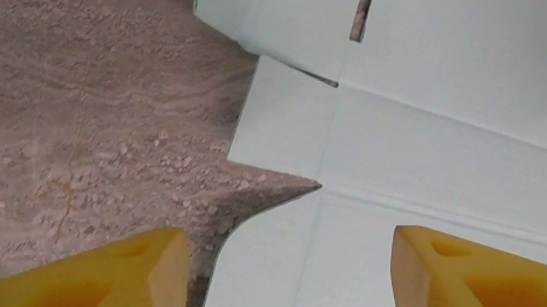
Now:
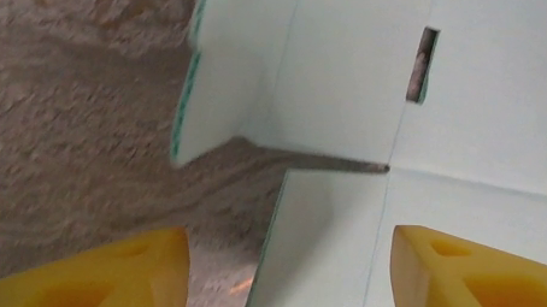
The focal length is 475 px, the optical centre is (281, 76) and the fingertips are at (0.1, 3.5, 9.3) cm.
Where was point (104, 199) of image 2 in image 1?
[151, 81]
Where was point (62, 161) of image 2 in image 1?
[127, 55]
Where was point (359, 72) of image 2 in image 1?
[317, 18]
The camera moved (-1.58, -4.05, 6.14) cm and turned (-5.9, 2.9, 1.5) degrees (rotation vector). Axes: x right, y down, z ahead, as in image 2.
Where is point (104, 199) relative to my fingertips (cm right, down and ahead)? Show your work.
Match in image 1: (151, 81)
Lens distortion: small
Corrected for the turn = (151, 81) rotated by (5.9, -2.9, -1.5) degrees = (124, 35)
Parallax in y = 35 - 199 = -164 px
Pixels from centre = 35 - 76 = -41 px
Depth = (focal length · move down - pixels from centre · move ahead) / parallax = (475 · (-4.05) - (-41) · 6.14) / (-164) = (-1923.75 - (-251.74)) / (-164) = -1672.01 / (-164) = 10.2 cm
Right of the camera = (x - centre x) · depth / focal length = (104 - 281) · 10.2 / 475 = -3.8 cm
Down from the camera = (y - centre y) · depth / focal length = (199 - 76) · 10.2 / 475 = 2.6 cm
From the fingertips = (right, down, depth) - fingertips = (-3.8, 2.6, 10.2) - (0.1, 3.5, 9.3) = (-3.9, -0.9, 0.9) cm
Between the fingers? maybe
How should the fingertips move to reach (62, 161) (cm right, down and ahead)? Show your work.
Match in image 1: (127, 55)
Lens distortion: small
Corrected for the turn = (127, 55) rotated by (5.9, -2.9, -1.5) degrees = (97, 9)
Parallax in y = 9 - 161 = -152 px
Pixels from centre = 9 - 76 = -67 px
Depth = (focal length · move down - pixels from centre · move ahead) / parallax = (475 · (-4.05) - (-67) · 6.14) / (-152) = (-1923.75 - (-411.38)) / (-152) = -1512.37 / (-152) = 9.9 cm
Right of the camera = (x - centre x) · depth / focal length = (62 - 281) · 9.9 / 475 = -4.6 cm
Down from the camera = (y - centre y) · depth / focal length = (161 - 76) · 9.9 / 475 = 1.8 cm
From the fingertips = (right, down, depth) - fingertips = (-4.6, 1.8, 9.9) - (0.1, 3.5, 9.3) = (-4.7, -1.7, 0.6) cm
Between the fingers? maybe
